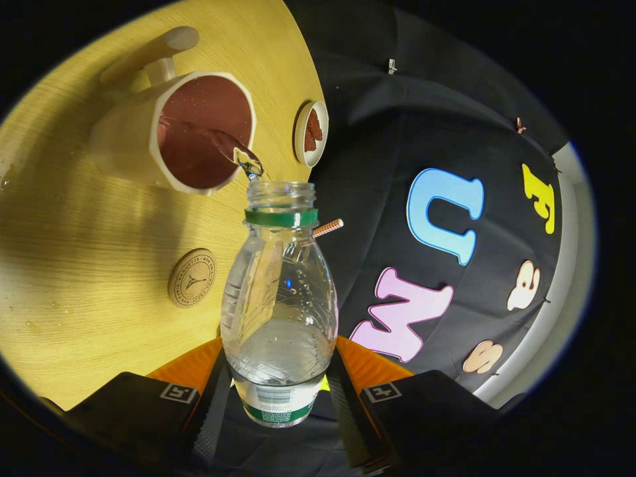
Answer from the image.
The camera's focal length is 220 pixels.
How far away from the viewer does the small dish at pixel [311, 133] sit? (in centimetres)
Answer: ~50.8 centimeters
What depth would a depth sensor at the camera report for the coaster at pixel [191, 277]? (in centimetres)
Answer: ~23.5 centimeters
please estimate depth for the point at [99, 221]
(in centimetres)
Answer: ~10.6 centimeters
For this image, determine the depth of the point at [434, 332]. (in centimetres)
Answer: ~58.8 centimeters
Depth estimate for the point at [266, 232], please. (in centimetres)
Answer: ~9.0 centimeters
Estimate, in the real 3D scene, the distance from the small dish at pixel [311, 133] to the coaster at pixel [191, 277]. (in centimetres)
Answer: ~48.5 centimeters
